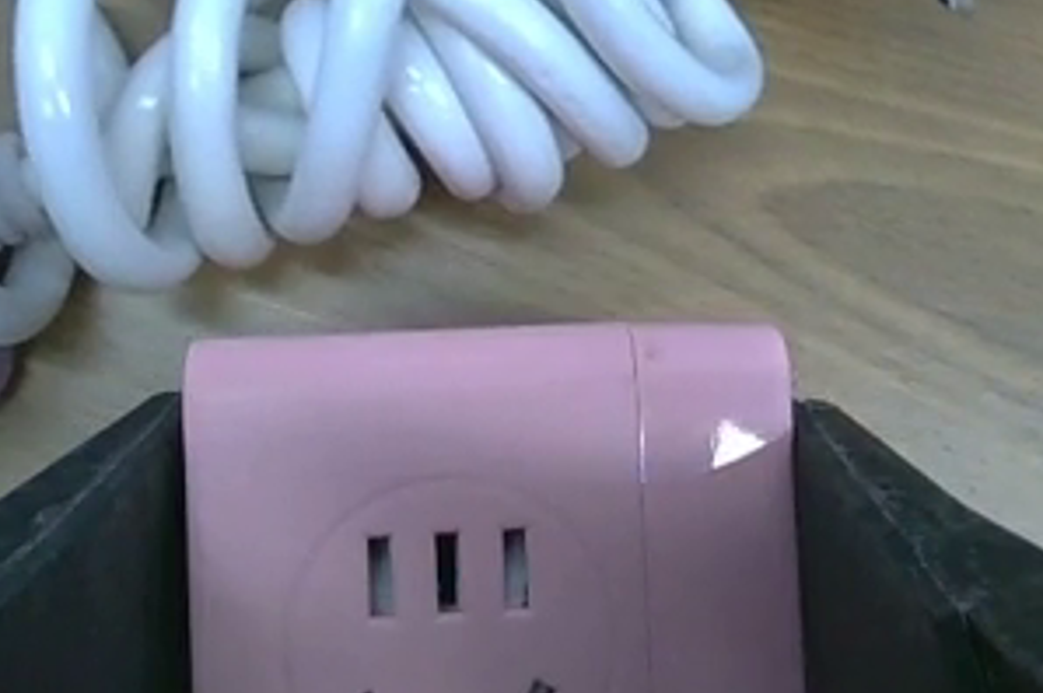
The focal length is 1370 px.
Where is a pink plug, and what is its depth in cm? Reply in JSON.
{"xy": [495, 628], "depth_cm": 12.7}
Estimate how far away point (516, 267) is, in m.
0.190
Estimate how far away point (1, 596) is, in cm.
9.1
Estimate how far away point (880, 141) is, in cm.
19.9
